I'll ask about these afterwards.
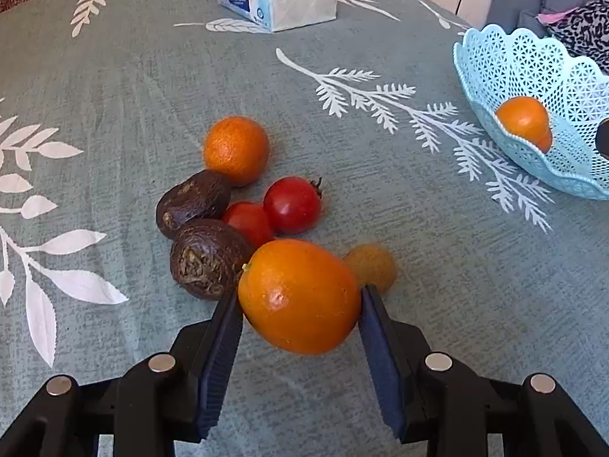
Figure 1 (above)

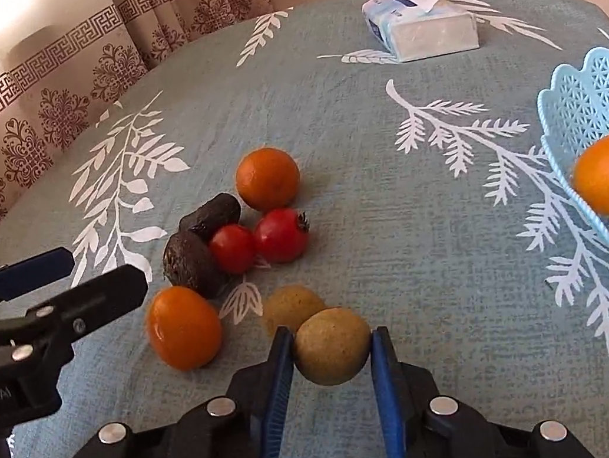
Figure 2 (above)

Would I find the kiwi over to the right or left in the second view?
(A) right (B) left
B
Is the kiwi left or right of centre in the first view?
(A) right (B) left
B
